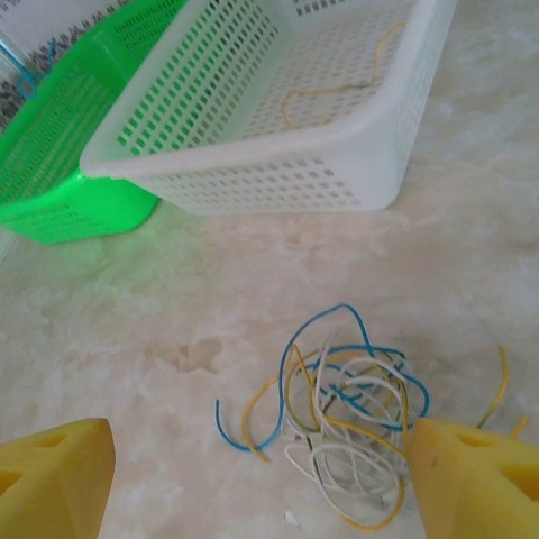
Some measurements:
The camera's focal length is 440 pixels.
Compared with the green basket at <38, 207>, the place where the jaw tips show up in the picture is lower.
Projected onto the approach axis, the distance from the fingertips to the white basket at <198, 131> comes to 0.37 meters.
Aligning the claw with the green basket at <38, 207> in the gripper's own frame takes 0.19 meters to the left and 0.04 meters down.
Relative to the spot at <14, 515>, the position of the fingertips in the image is higher.
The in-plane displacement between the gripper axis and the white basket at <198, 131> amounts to 0.06 meters to the left and 0.01 meters up.
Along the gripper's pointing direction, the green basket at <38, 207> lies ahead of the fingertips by 0.30 meters.
